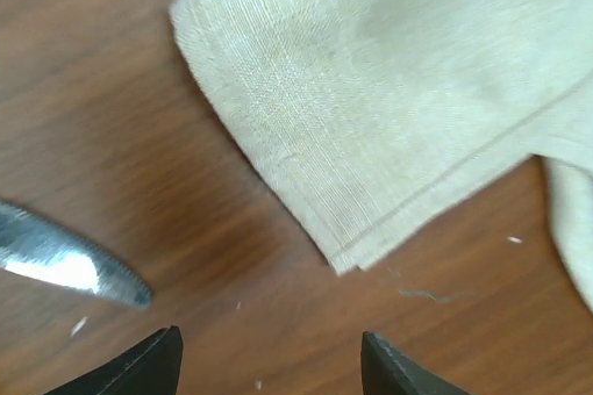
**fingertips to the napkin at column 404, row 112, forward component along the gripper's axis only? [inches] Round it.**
~4 in

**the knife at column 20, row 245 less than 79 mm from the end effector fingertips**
no

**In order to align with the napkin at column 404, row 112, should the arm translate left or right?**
right

